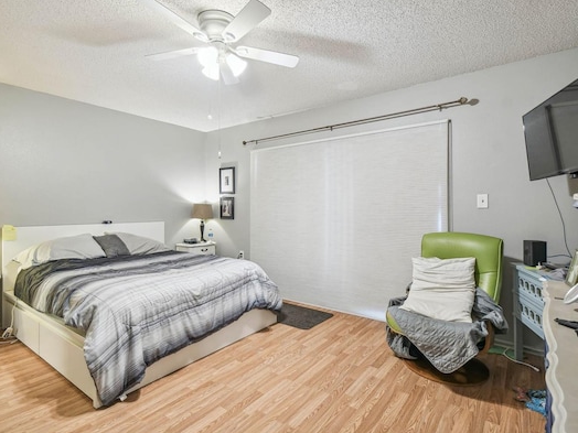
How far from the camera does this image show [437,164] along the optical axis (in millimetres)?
2987

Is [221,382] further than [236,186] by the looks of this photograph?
No

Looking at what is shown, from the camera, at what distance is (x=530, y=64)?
254 cm

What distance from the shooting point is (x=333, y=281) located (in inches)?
148

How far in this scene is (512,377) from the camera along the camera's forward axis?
7.33 ft

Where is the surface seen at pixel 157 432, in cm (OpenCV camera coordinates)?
(-73, 119, 176)

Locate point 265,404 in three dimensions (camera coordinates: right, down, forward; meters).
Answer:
(-0.15, 1.19, 2.00)

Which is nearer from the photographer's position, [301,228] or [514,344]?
[514,344]

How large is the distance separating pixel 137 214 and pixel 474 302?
405cm

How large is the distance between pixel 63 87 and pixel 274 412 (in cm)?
363

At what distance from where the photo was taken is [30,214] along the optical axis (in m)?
3.39

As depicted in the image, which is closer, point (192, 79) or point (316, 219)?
point (192, 79)

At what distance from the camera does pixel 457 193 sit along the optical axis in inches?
115

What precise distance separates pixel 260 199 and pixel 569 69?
3.43m

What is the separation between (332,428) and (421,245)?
174cm

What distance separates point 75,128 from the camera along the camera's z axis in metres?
3.68

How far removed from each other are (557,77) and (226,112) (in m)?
3.42

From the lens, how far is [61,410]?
76.9 inches

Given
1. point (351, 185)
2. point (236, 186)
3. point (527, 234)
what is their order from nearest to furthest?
point (527, 234)
point (351, 185)
point (236, 186)

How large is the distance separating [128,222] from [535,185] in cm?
452

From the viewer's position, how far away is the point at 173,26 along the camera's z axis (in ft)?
7.06

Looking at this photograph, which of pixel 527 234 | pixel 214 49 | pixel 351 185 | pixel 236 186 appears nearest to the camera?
pixel 214 49

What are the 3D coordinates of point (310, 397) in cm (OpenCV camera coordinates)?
(14, 118, 207)
